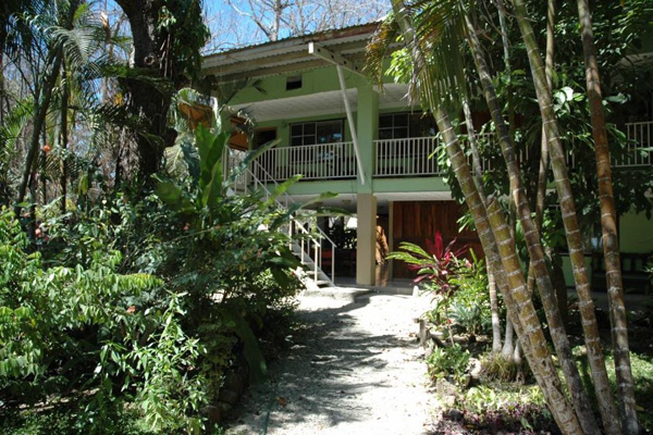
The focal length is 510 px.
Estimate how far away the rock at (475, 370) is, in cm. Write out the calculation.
Edges: (475, 358), (475, 379)
True size ≈ 23.6 cm
Size in the image = 379 - 358 = 21 px
Distance = focal length × true size / size in the image = 510 × 23.6 / 21 = 573.1 cm
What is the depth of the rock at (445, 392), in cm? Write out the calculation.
Edges: (445, 379), (445, 405)
True size ≈ 25.7 cm
Size in the image = 405 - 379 = 26 px
Distance = focal length × true size / size in the image = 510 × 25.7 / 26 = 504.1 cm
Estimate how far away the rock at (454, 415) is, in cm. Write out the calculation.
Edges: (441, 413), (463, 415)
True size ≈ 19.6 cm
Size in the image = √((463 - 441)² + (415 - 413)²) = 22 px
Distance = focal length × true size / size in the image = 510 × 19.6 / 22 = 454.4 cm
